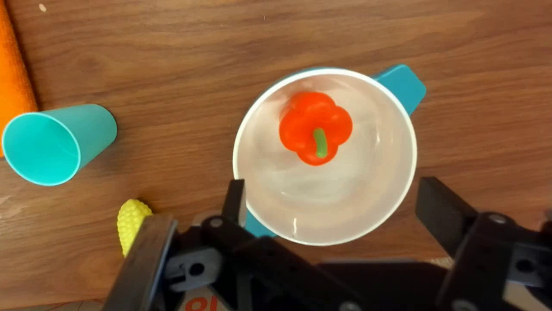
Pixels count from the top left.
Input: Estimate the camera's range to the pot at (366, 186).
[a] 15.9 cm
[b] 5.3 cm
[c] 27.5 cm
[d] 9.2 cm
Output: c
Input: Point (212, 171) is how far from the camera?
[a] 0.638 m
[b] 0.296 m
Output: b
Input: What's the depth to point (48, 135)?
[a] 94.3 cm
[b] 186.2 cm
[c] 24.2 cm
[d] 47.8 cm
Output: c
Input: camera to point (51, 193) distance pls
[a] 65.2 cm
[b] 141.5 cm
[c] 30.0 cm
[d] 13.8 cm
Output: c
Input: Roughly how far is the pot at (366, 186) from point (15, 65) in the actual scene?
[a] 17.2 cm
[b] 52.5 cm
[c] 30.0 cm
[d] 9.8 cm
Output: c
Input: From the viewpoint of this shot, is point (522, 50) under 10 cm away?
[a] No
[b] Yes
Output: a
